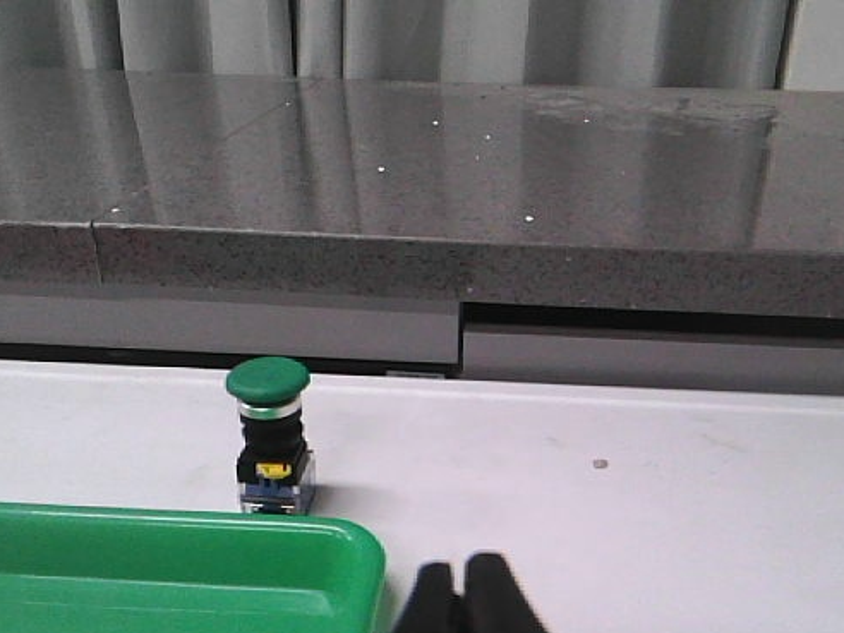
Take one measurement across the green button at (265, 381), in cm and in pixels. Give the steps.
Real size ~ 3.7 cm
Edge pixels: (225, 381), (307, 381)
Size in pixels = 307 - 225 = 82 px
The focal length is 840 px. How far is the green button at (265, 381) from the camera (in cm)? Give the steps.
Distance = focal length * real size / size in pixels = 840 * 3.7 / 82 = 37.9 cm
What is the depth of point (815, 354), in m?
0.538
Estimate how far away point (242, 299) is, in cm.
54.7
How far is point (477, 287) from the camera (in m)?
0.515
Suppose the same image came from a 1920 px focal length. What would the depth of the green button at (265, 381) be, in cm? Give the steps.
Distance = focal length * real size / size in pixels = 1920 * 3.7 / 82 = 86.6 cm
